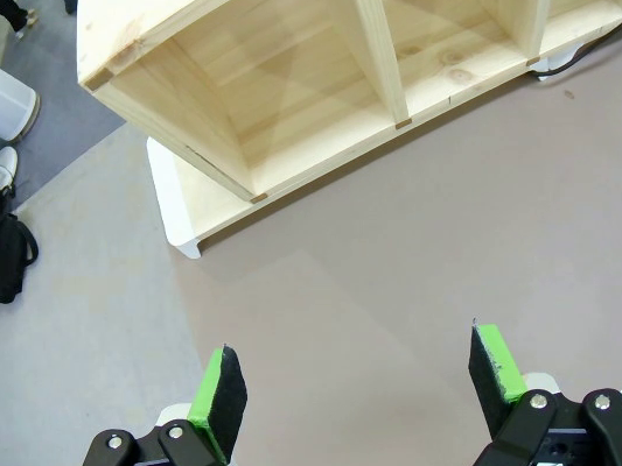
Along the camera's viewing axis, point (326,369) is 0.49 m out.
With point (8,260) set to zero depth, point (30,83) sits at 0.50 m.
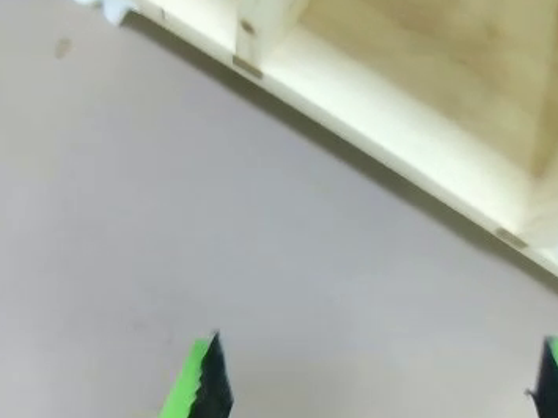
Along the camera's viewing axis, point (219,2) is 0.32 m out.
